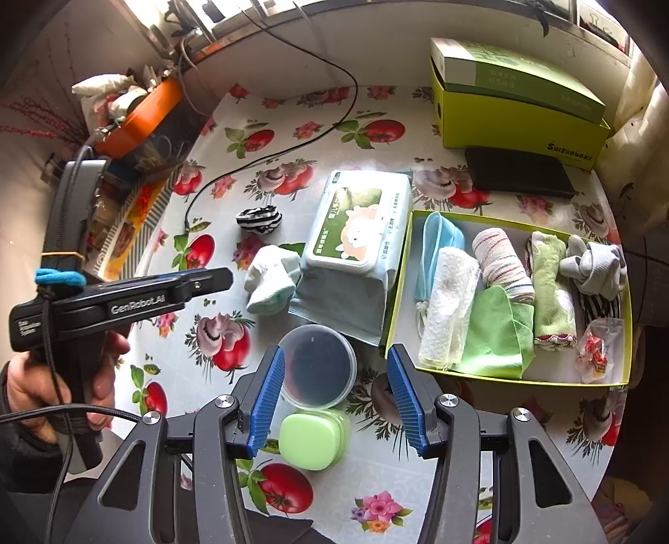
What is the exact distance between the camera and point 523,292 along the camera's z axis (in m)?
0.175

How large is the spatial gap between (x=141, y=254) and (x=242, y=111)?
1.259ft

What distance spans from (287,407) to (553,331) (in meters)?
0.273

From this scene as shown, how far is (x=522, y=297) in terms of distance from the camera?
0.175m

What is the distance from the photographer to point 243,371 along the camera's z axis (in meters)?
0.276

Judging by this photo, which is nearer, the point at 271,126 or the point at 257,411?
the point at 257,411

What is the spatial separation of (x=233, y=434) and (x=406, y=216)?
0.223 meters

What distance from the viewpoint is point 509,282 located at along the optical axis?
182 millimetres

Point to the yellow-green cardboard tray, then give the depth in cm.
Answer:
(401, 293), 23.3 cm

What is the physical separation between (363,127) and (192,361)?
444 millimetres

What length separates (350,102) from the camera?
0.410 m

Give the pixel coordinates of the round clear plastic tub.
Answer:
[318,364]

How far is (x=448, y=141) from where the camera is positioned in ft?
0.976

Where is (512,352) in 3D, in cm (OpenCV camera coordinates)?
(15.2, 5.8, 17.6)

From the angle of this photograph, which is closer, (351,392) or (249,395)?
(249,395)

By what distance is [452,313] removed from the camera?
0.637ft

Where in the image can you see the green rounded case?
[311, 435]

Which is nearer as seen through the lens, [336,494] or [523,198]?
[336,494]

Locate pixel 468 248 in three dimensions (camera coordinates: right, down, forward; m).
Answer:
(0.134, -0.036, 0.232)

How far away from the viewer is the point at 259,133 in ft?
1.466
